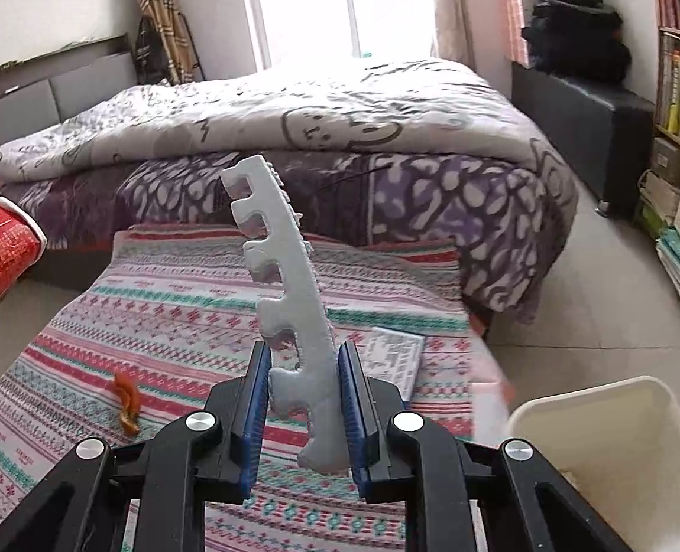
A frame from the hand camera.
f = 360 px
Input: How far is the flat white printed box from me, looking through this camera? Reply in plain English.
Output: It's about 344 mm away.
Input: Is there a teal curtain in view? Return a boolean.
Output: False
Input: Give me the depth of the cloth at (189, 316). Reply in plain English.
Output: 424 mm.
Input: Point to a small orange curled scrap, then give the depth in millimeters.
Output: (127, 401), 314 mm
